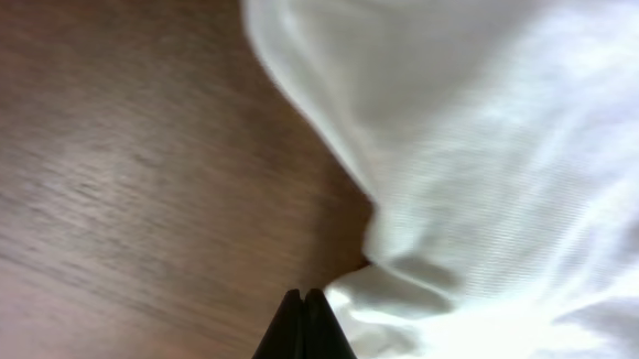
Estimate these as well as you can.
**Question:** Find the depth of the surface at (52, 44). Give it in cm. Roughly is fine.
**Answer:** Somewhere near 10cm.

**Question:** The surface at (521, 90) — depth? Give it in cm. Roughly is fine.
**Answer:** Close to 9cm.

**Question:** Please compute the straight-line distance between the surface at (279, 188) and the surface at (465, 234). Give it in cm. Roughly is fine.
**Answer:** That's roughly 6cm.

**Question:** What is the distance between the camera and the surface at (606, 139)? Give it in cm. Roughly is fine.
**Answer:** Maybe 9cm.

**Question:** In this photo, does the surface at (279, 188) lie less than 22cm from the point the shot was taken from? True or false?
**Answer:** True

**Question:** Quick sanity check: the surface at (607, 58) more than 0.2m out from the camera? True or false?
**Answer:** False

